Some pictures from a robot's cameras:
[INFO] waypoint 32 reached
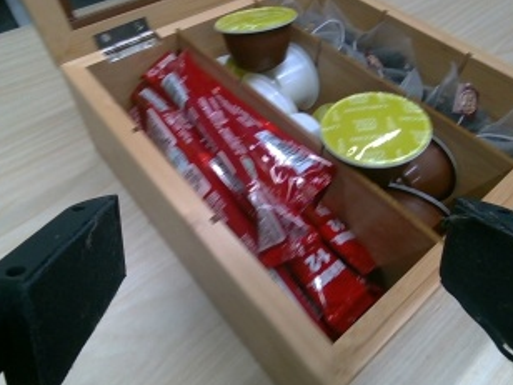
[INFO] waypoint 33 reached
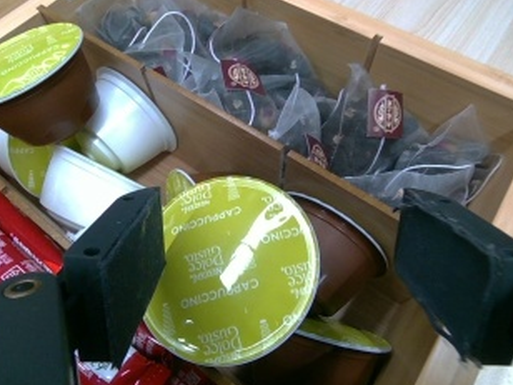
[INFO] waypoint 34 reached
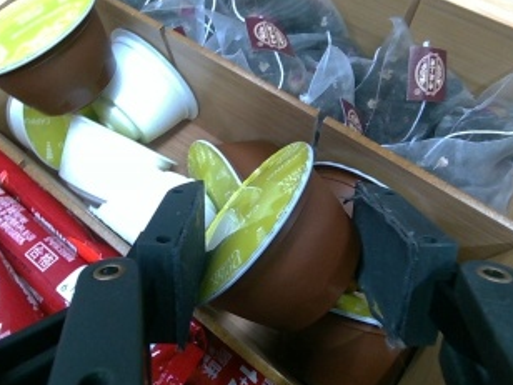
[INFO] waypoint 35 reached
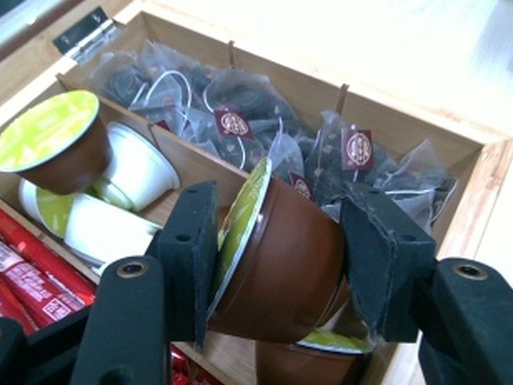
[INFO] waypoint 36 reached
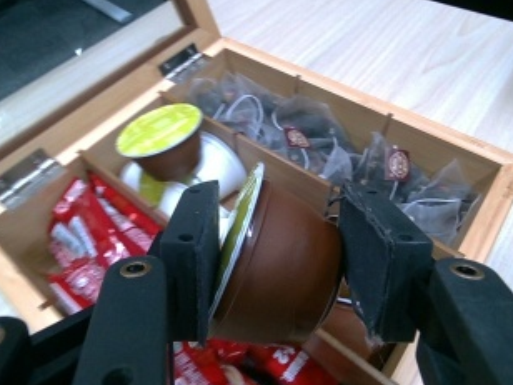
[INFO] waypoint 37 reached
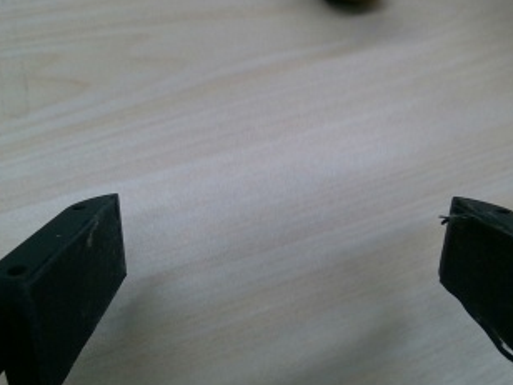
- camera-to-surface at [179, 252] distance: 11.2 centimetres
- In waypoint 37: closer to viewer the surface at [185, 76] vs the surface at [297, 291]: the surface at [297, 291]
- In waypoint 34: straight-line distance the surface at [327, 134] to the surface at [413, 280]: 6.1 centimetres
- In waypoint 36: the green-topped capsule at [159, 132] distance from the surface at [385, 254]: 16.4 centimetres
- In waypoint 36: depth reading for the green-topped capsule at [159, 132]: 20.8 centimetres
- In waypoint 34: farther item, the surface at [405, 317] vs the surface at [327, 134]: the surface at [327, 134]
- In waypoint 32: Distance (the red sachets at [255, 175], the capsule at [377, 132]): 6.4 centimetres
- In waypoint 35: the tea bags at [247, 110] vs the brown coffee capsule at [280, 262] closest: the brown coffee capsule
